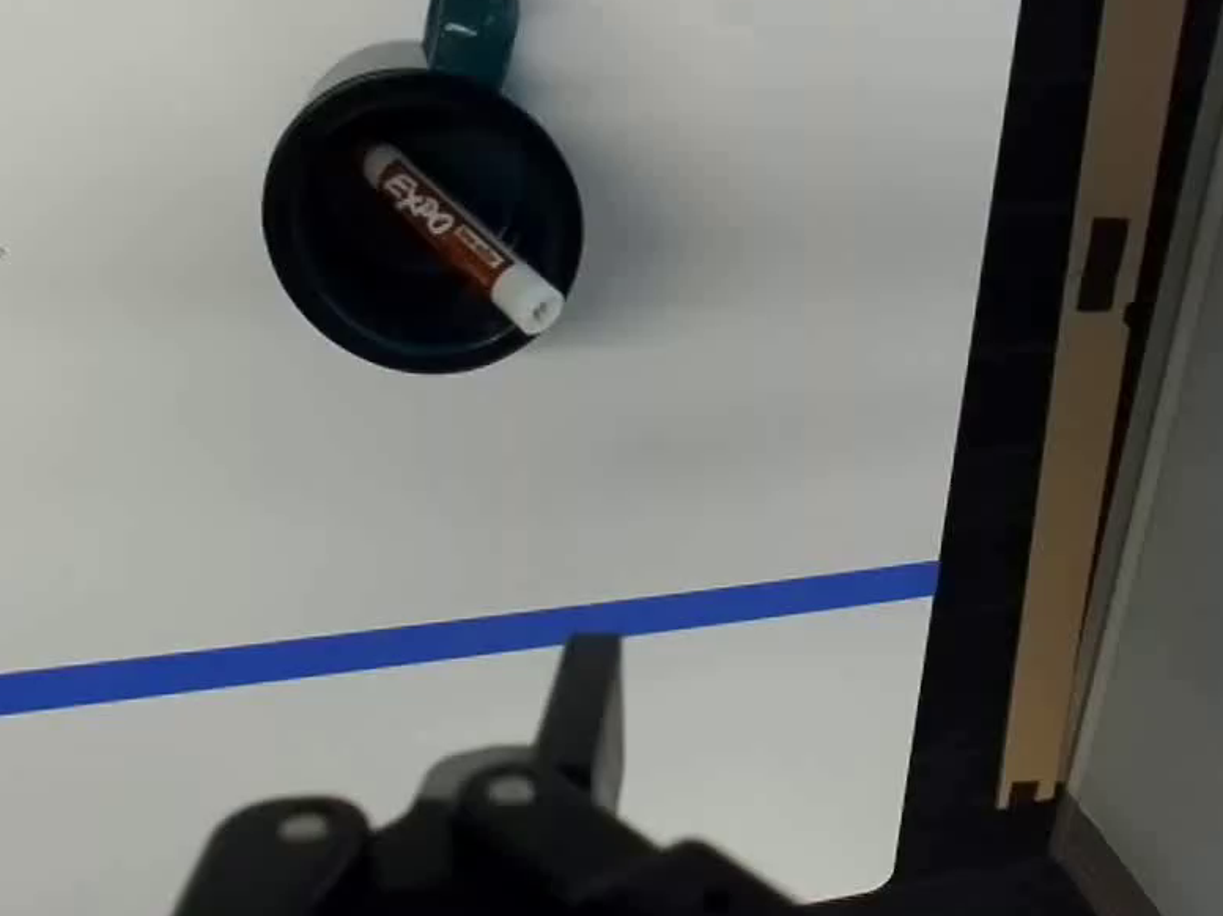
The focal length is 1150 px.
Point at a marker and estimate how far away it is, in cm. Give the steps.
Pixel: (461, 240)
Opposite edges: (367, 154), (554, 323)
Size in pixels = sqrt((554 - 367)^2 + (323 - 154)^2) = 252 px
Actual size: about 9.2 cm
Distance = focal length * actual size / size in pixels = 1150 * 9.2 / 252 = 42.0 cm
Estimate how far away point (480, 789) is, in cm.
11.4
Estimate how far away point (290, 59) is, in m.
0.43
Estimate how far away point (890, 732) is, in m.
0.69
